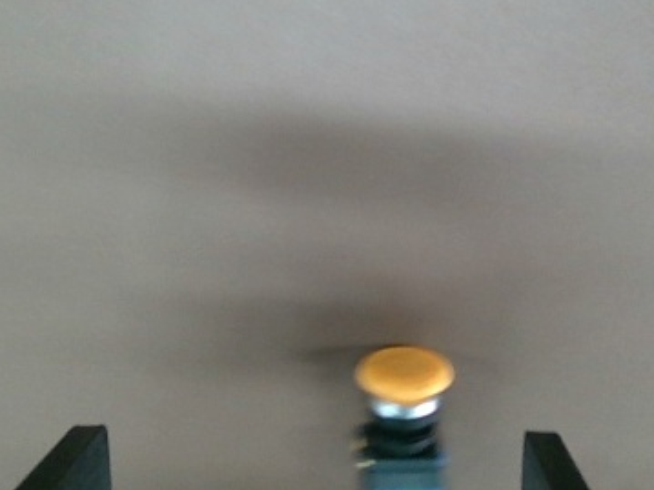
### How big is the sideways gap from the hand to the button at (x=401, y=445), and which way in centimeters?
Probably 2.6 cm right.

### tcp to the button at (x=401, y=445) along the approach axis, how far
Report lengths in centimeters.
12.7 cm in the pointing direction.

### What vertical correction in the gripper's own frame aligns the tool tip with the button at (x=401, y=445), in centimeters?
The gripper should go 6.2 cm down.

